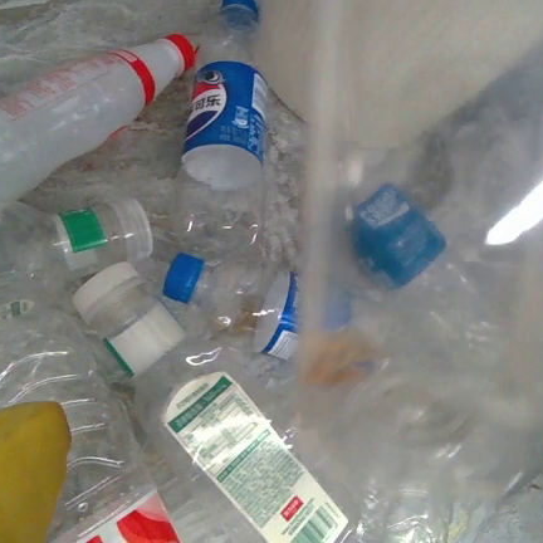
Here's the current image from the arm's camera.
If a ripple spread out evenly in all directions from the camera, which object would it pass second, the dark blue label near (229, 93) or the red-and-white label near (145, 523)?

the dark blue label

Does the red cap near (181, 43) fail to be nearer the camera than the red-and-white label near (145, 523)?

yes

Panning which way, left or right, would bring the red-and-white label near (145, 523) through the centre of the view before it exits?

left

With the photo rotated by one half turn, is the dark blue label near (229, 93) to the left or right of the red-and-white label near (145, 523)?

left

